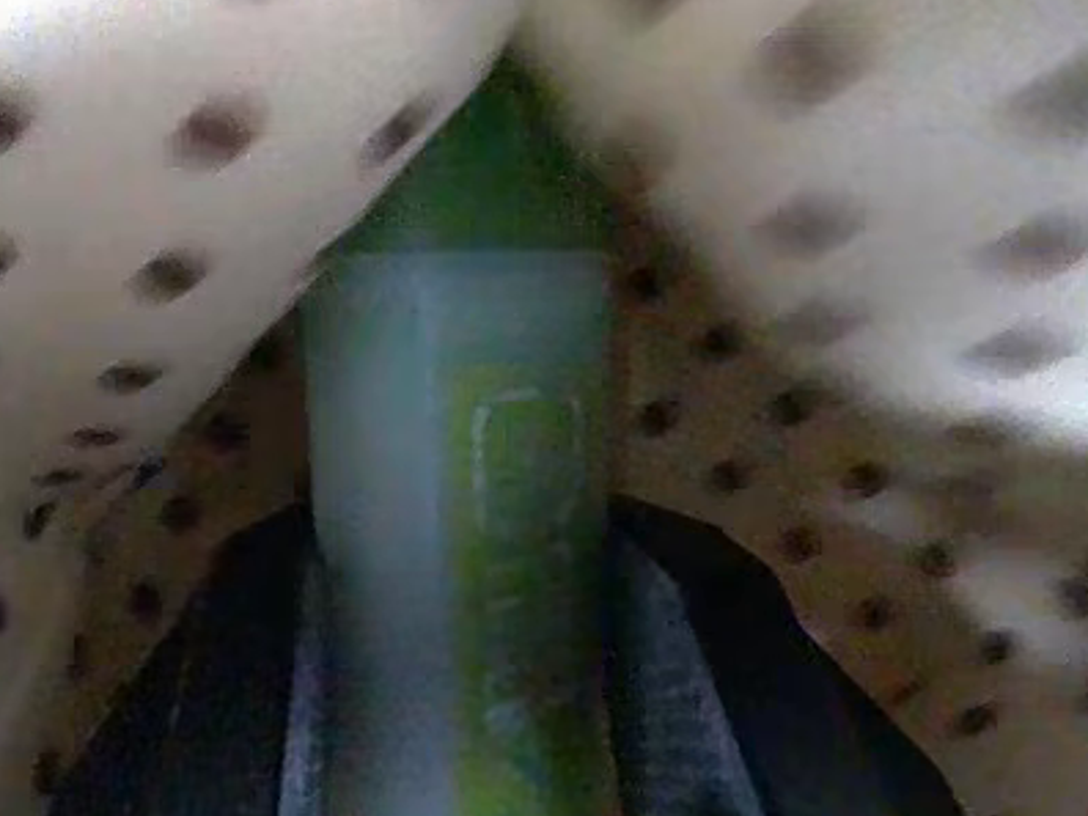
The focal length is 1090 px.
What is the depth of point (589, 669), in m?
0.088
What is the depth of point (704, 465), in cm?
11.0
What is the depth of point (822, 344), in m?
0.081
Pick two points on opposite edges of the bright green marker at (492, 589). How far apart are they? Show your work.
True size ≈ 2.3 cm
Edge pixels: (306, 589), (597, 589)
Size in pixels = 597 - 306 = 291 px
